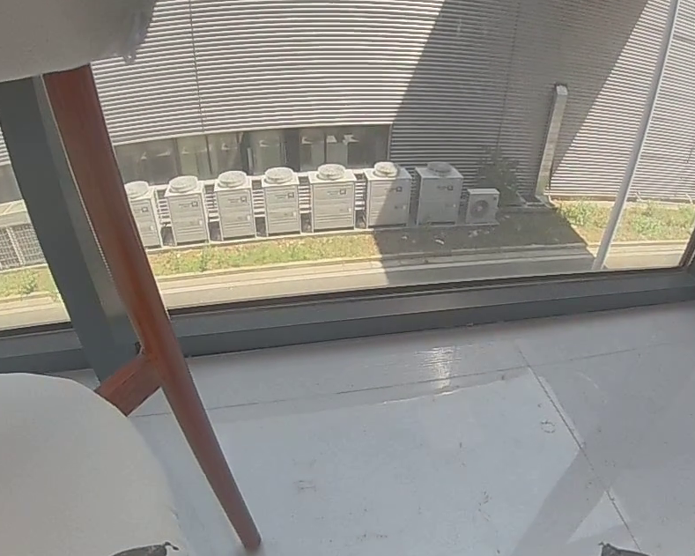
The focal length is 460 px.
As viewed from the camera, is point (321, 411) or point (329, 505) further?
point (321, 411)

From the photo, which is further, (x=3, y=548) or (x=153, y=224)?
(x=153, y=224)

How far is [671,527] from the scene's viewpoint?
571mm

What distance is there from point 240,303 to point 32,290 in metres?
0.424

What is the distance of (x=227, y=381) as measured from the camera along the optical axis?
833mm

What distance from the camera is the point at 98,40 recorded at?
5.58 inches

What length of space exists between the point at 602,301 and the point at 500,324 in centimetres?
28.4

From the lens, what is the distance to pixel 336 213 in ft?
2.917

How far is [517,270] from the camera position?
104.1cm

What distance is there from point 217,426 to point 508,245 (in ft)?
2.360

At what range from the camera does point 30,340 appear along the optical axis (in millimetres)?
843

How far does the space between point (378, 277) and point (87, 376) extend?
24.86 inches

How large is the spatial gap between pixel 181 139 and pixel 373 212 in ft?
1.243

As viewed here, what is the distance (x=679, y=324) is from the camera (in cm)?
101.0

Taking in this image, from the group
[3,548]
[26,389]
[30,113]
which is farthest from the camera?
[30,113]

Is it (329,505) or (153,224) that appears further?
(153,224)

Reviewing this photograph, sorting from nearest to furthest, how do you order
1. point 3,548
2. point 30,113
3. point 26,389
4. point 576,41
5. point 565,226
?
point 3,548, point 26,389, point 30,113, point 576,41, point 565,226

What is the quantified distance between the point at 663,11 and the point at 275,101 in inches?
31.10

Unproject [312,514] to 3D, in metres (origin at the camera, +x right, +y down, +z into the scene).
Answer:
(-0.054, 0.344, 0.617)

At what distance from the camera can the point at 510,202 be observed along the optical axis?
941 mm

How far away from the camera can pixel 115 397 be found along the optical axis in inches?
11.74

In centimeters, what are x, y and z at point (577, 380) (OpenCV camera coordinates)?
(46.6, 20.0, 84.9)

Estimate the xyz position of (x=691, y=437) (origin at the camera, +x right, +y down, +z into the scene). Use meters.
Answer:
(0.672, 0.294, 0.719)
